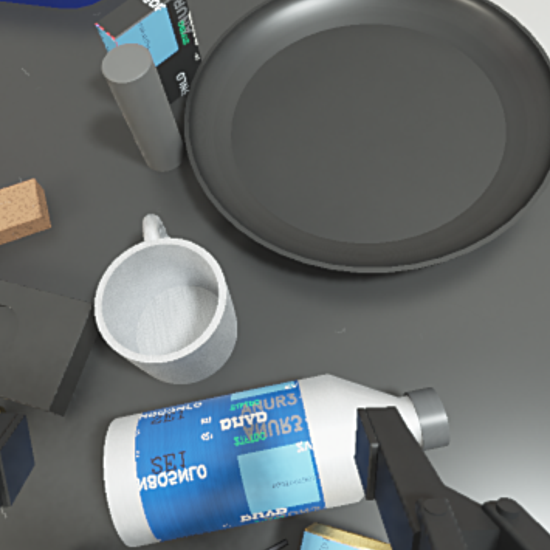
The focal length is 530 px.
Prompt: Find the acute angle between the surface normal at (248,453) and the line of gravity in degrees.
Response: 5

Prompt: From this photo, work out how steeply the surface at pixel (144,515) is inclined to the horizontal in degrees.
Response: 39

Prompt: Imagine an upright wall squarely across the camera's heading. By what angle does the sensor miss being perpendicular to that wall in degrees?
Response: 25

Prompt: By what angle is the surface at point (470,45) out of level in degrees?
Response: 24

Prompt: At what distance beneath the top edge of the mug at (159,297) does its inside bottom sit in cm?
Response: 6

